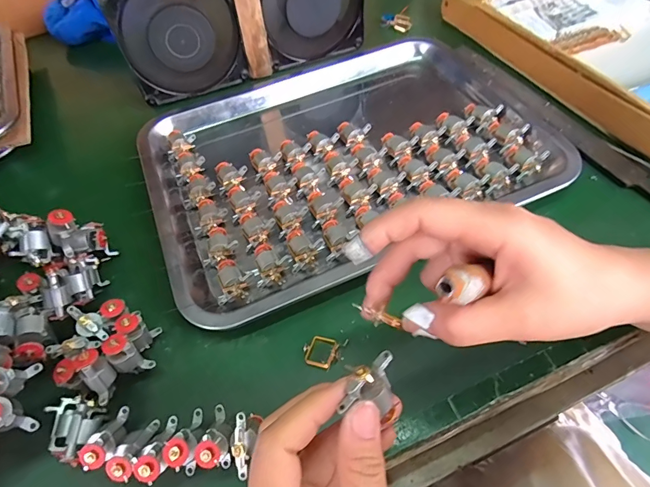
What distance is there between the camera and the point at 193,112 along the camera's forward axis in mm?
413

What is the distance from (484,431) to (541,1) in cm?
48.3

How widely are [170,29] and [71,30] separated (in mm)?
232

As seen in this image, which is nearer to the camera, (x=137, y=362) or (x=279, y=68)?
(x=137, y=362)

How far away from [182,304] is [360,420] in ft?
0.549

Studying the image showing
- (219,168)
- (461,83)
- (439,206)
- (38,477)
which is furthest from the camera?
(461,83)

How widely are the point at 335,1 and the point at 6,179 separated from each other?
409mm

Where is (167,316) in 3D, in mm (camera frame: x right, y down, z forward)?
(-118, 55, 297)

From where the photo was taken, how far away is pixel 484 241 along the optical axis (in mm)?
175

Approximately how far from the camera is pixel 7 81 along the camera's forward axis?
427mm

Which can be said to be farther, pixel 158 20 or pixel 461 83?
pixel 461 83

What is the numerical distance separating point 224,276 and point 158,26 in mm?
271

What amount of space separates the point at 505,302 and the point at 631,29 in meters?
0.498

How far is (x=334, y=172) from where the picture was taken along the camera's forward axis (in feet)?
1.167

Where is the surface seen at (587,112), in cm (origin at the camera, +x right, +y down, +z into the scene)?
(25.1, -12.6, 38.1)

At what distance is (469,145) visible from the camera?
1.181 feet

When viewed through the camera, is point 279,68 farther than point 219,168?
Yes

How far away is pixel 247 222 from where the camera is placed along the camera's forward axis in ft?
1.066

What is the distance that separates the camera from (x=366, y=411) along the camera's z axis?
0.170m

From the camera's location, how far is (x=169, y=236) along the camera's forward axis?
32.2 cm

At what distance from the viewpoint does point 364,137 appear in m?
0.380

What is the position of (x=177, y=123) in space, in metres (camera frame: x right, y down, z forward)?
(-0.151, -0.123, 0.407)

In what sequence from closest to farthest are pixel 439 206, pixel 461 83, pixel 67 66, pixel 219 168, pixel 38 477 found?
pixel 439 206 < pixel 38 477 < pixel 219 168 < pixel 461 83 < pixel 67 66
